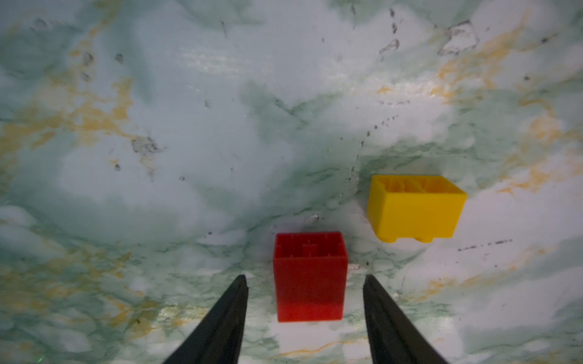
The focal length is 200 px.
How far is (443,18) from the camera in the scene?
0.068 meters

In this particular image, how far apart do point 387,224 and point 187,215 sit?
87mm

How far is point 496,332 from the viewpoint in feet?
0.443

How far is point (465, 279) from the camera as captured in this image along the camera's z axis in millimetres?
115

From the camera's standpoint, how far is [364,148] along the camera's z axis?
8.4cm

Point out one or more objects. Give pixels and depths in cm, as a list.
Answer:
- yellow lego [413,208]: 7.7 cm
- small red lego [310,277]: 8.8 cm

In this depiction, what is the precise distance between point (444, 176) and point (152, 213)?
0.432 feet

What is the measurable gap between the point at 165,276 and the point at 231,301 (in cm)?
5.5

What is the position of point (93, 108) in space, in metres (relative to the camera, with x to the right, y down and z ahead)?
(-0.078, -0.021, 0.075)

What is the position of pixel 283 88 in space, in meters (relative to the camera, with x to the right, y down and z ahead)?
(-0.007, -0.028, 0.075)

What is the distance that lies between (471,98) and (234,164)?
9.6 cm

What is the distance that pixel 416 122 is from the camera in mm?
81

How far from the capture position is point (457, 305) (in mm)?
123

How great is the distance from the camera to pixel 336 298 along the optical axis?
94 millimetres

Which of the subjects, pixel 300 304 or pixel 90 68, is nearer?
pixel 90 68

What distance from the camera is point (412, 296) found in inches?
4.68

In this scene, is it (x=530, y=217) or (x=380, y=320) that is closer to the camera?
(x=380, y=320)

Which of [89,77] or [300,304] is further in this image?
[300,304]
